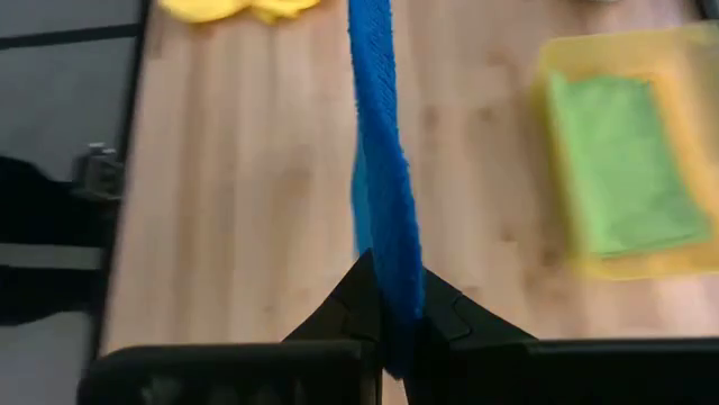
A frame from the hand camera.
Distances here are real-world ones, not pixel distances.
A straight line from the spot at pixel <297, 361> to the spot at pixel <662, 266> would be 47 centimeters long.
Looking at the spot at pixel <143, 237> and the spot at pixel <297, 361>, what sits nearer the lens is the spot at pixel <297, 361>.
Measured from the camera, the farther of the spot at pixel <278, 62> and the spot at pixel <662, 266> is the spot at pixel <278, 62>.
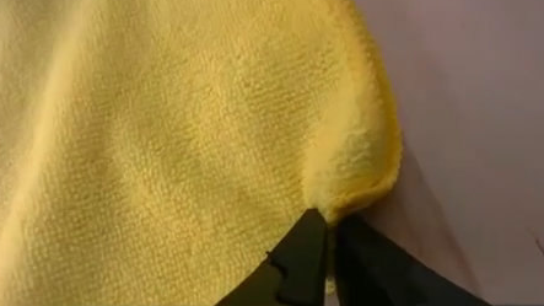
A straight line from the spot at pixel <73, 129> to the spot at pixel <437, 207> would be 11 centimeters long.
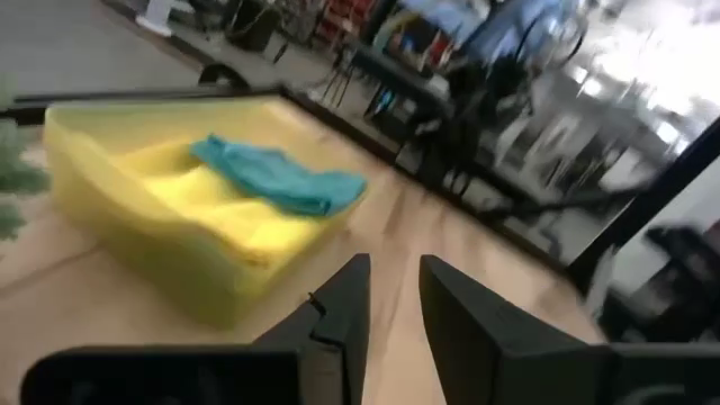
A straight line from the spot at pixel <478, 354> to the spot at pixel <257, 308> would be 20 centimeters long.
